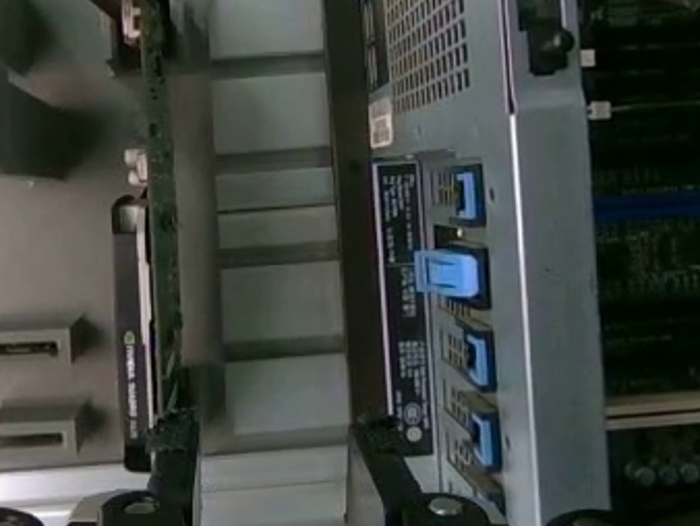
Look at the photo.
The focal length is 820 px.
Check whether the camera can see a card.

yes

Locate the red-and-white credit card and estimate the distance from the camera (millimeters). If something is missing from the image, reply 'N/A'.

N/A

